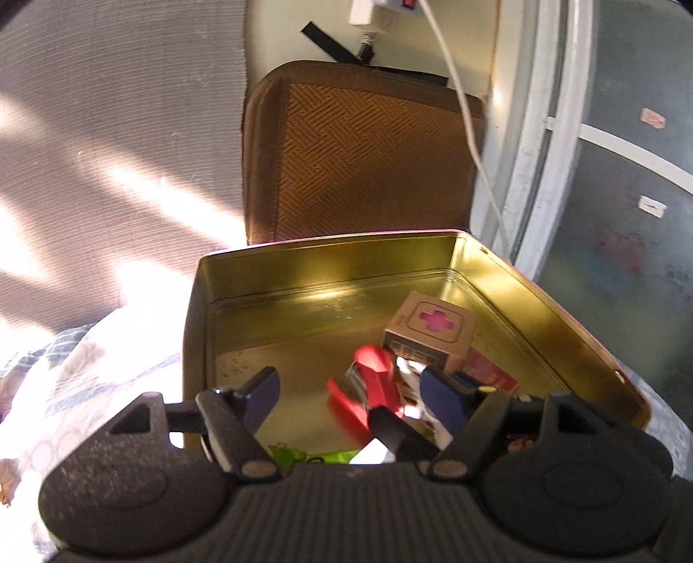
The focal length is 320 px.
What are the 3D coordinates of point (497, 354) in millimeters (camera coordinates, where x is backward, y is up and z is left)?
(-289, -55, -138)

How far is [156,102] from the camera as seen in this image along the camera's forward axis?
0.21 metres

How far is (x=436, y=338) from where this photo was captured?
23.8cm

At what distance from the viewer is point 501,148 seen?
43.0cm

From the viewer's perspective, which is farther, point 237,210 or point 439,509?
point 237,210

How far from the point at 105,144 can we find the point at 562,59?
579 millimetres

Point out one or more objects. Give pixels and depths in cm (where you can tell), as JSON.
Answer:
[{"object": "tin", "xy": [328, 260], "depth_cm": 33.3}, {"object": "stapler", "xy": [376, 380]}, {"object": "small box", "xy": [429, 333], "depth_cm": 24.2}, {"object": "brown case", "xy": [360, 147], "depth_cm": 32.6}]

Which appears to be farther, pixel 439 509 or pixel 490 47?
pixel 490 47

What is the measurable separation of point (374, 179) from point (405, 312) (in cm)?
18.3

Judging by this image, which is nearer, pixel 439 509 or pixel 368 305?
pixel 439 509

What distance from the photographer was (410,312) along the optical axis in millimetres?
262

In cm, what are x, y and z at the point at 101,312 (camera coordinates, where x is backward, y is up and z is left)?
(-28.0, -1.7, 28.5)

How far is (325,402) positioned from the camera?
238mm

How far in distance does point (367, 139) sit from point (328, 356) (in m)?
0.23

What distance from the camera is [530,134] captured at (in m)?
0.40

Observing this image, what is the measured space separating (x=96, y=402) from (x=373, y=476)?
0.871 ft

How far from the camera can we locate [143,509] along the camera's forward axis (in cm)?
3.9

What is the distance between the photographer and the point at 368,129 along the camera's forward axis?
31.8cm
